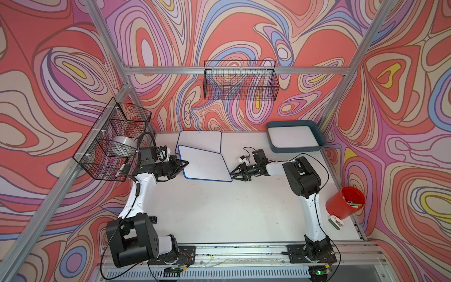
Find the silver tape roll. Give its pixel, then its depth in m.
(126, 146), 0.707 m
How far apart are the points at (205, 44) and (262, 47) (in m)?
0.28
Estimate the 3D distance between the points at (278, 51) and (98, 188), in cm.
106.3
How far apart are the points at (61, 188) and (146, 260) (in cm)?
38.1
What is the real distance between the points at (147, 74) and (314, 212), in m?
1.04
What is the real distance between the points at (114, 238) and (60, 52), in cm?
64.3
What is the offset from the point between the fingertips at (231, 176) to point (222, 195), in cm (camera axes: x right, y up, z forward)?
-4.8, -9.9, -4.3
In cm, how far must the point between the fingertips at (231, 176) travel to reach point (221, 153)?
18.3
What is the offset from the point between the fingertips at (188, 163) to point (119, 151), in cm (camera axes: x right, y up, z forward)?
-27.6, 5.7, -9.0
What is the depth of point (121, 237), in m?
0.45
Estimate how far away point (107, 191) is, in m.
0.81
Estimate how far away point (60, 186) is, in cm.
55.3
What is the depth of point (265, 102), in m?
1.10
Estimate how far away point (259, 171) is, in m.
0.87
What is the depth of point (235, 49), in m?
0.86
